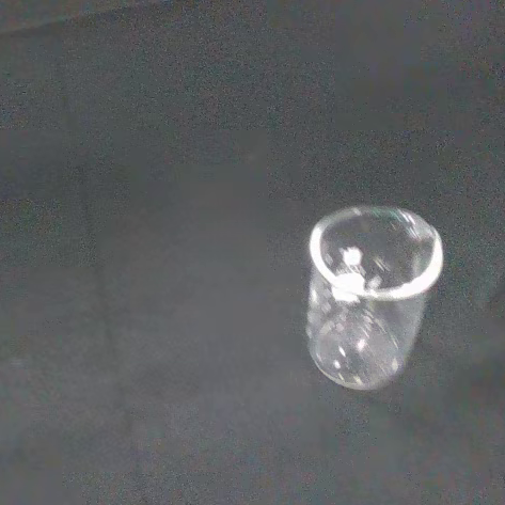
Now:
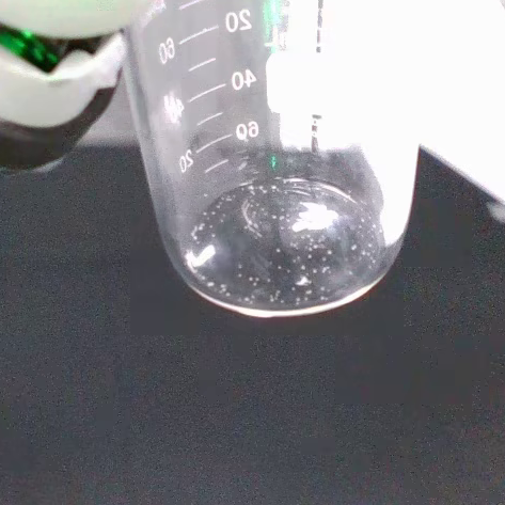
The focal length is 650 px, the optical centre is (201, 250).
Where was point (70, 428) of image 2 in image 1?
[33, 187]
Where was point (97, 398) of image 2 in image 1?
[55, 158]
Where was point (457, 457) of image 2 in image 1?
[396, 158]
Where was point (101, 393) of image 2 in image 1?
[58, 153]
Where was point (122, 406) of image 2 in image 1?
[79, 161]
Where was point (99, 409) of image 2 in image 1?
[58, 167]
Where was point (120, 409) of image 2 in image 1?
[77, 164]
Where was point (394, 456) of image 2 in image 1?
[336, 166]
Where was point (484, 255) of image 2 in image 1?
out of view
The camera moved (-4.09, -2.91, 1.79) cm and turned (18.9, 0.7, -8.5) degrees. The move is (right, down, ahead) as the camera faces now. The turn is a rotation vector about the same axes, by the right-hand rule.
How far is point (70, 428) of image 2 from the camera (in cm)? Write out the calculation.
Same point in image 1: (33, 187)
Lens distortion: small
Corrected for the turn = (33, 187) rotated by (-18.9, -0.7, 8.5) degrees = (17, 378)
Shift in x = 17 - 70 = -53 px
Pixels from centre = 17 - 201 = -184 px
Depth = (focal length × move right - pixels from centre × move ahead) / shift = (650 × (-4.09) - (-184) × 1.79) / (-53) = (-2658.5 - (-329.36)) / (-53) = -2329.14 / (-53) = 43.9 cm
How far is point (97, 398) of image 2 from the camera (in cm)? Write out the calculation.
Same point in image 1: (55, 158)
Lens distortion: small
Corrected for the turn = (55, 158) rotated by (-18.9, -0.7, 8.5) degrees = (45, 352)
Shift in x = 45 - 97 = -52 px
Pixels from centre = 45 - 201 = -156 px
Depth = (focal length × move right - pixels from centre × move ahead) / shift = (650 × (-4.09) - (-156) × 1.79) / (-52) = (-2658.5 - (-279.24)) / (-52) = -2379.26 / (-52) = 45.8 cm
